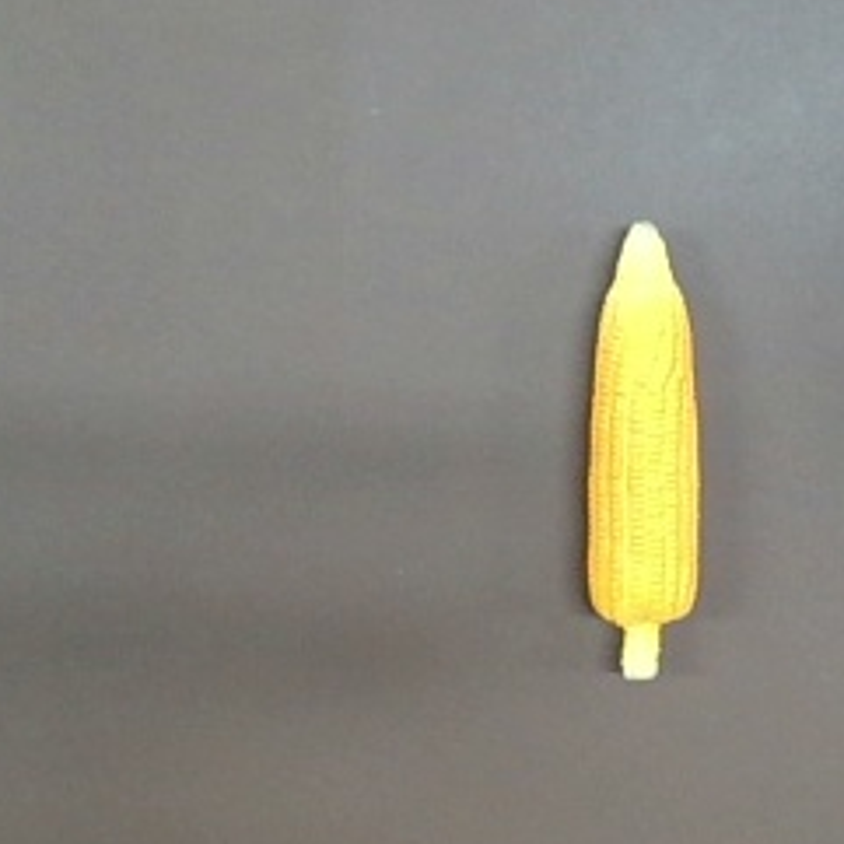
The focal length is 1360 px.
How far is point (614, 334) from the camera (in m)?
0.60
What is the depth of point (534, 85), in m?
0.61
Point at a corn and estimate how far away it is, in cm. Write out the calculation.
Position in the image: (646, 393)
Edges: (644, 225), (644, 677)
Size in the image = 677 − 225 = 452 px
Real size ≈ 20.8 cm
Distance = focal length × real size ÷ size in the image = 1360 × 20.8 ÷ 452 = 62.6 cm
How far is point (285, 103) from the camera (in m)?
0.61
